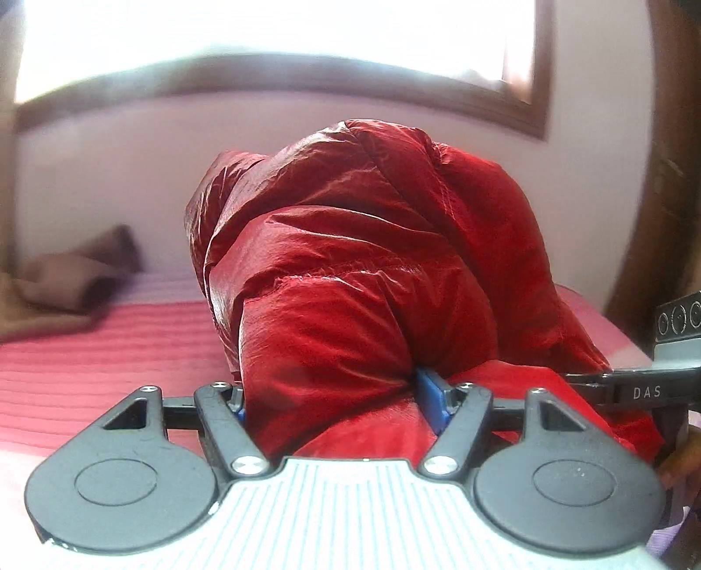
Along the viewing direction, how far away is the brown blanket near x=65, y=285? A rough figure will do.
375 mm.
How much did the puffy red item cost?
I can't tell from the photo.
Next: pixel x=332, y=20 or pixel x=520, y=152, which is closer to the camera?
Pixel x=332, y=20.
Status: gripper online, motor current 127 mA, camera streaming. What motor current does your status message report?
The motor current is reported as 127 mA.
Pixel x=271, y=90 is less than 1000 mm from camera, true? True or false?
True.
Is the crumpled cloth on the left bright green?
No, it's brown.
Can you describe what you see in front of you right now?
My gripper is at the bottom of the view, with a bulky, puffy red item bunched up right in front of it. Behind that are a pink striped surface like a bed, a crumpled brown cloth on the left, and a pale wall with a bright, brown-framed window. At the right edge there is part of a device marked DAS and some of a person's hand.
